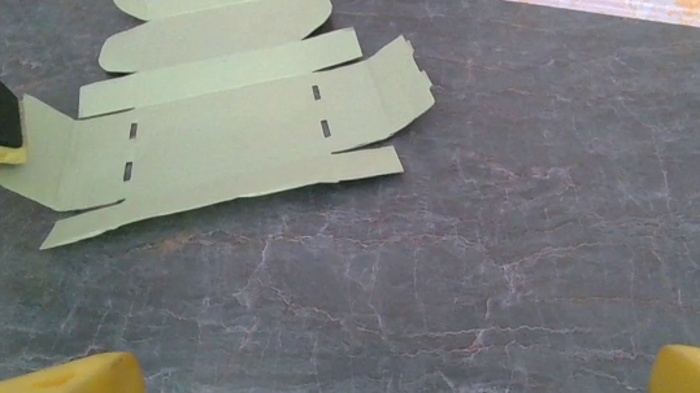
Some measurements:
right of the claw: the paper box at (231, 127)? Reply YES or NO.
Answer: NO.
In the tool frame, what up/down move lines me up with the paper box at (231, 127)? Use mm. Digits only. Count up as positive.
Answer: -61
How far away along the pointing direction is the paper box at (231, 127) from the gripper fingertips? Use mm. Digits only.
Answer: 299
